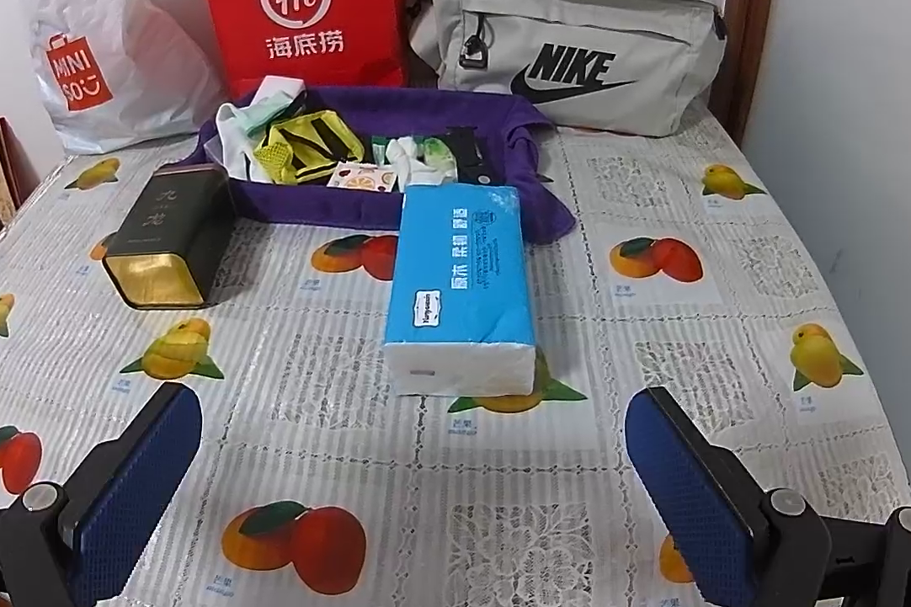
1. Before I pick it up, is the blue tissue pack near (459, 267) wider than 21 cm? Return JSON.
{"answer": false}
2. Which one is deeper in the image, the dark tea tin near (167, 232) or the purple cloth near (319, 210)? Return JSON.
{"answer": "purple cloth"}
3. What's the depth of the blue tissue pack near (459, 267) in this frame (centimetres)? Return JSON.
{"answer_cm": 32.8}
